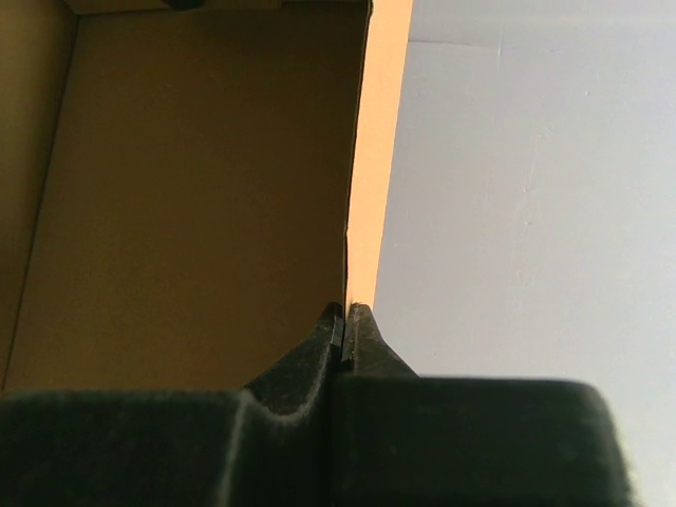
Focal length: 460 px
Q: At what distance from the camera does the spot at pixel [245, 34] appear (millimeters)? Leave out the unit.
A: 214
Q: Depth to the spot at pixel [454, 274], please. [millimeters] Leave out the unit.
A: 580
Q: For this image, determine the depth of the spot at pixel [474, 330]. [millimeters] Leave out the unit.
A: 582
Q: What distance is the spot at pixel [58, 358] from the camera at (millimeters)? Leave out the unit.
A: 232
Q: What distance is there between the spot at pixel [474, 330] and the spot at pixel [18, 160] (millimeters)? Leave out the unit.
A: 504
